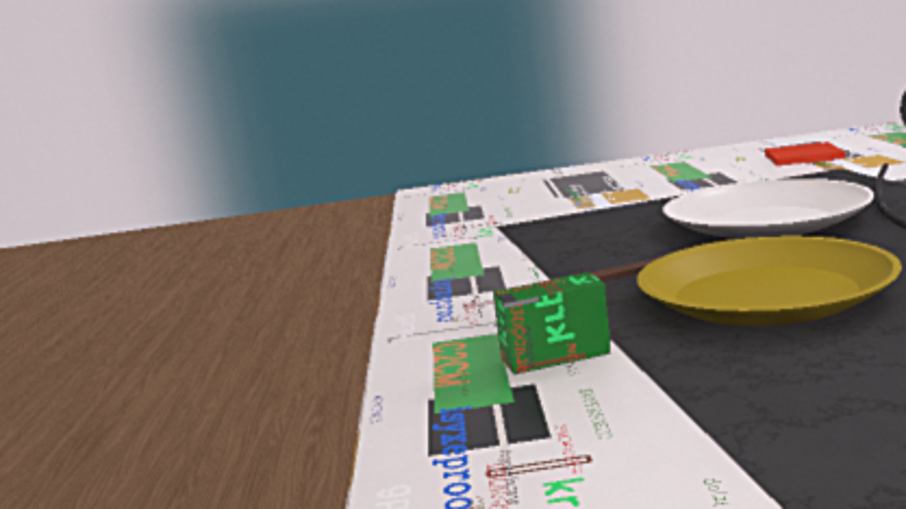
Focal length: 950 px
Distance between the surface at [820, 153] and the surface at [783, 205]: 19.9cm
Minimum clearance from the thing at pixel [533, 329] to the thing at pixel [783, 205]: 17.9cm
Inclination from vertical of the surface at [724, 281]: 89 degrees
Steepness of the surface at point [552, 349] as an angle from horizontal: 90 degrees
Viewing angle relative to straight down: 76 degrees
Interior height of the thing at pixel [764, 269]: 1.4cm
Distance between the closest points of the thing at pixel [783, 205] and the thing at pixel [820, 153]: 15.8cm
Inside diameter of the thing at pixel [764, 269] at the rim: 13.7cm
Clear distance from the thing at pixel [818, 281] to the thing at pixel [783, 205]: 2.6cm
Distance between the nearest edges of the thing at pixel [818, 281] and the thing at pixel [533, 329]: 3.7cm
